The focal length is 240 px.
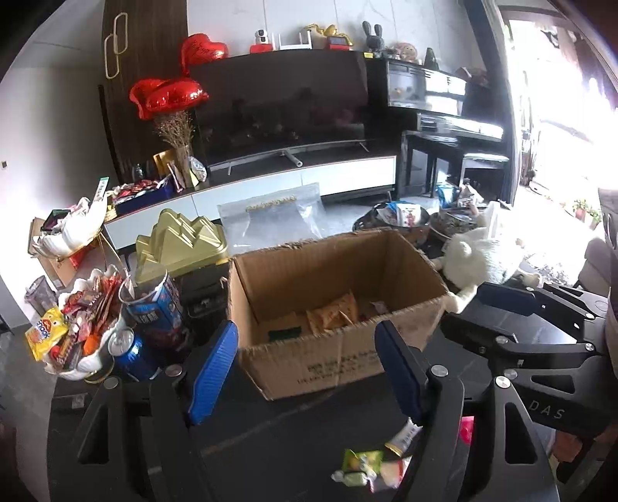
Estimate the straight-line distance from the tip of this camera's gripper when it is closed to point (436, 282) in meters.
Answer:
0.190

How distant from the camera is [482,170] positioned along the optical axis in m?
1.677

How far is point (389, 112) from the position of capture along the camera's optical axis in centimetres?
131.5

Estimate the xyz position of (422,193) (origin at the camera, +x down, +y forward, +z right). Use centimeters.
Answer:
(-60.6, 184.5, 101.9)

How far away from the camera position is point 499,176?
152.4 centimetres

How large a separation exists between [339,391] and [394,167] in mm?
1519

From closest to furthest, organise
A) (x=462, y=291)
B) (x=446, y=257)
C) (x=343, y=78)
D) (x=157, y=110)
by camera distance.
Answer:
(x=462, y=291) → (x=446, y=257) → (x=157, y=110) → (x=343, y=78)

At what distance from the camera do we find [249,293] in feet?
1.140

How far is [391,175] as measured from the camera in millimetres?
1479

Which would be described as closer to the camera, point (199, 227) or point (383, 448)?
point (383, 448)

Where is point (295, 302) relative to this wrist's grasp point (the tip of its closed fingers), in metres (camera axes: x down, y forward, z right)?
(0.030, 0.249, -0.017)

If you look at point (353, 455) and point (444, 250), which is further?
point (444, 250)

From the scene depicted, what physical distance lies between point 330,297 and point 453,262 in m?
0.261

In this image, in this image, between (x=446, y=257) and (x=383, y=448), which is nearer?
(x=383, y=448)

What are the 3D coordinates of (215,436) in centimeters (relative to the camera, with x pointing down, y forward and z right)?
(24.0, 24.5, -12.6)

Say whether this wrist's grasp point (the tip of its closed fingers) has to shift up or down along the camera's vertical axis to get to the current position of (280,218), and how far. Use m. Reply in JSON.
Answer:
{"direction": "up", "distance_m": 0.121}

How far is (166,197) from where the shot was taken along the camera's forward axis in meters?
1.154

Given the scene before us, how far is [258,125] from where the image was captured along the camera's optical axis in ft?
4.370

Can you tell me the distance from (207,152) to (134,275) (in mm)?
1245

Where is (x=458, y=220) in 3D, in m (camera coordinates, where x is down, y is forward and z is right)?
(-0.105, 0.502, 0.382)

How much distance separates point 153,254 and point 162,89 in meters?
1.094

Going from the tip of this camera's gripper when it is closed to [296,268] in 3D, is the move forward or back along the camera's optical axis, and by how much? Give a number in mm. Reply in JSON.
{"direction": "forward", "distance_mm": 207}

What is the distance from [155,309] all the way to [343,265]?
0.291 meters

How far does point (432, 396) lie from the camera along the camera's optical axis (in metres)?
0.064

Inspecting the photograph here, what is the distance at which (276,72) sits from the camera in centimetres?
113.1

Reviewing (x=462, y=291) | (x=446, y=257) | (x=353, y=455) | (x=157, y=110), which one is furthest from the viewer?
(x=157, y=110)

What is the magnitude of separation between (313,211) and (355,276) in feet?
0.582
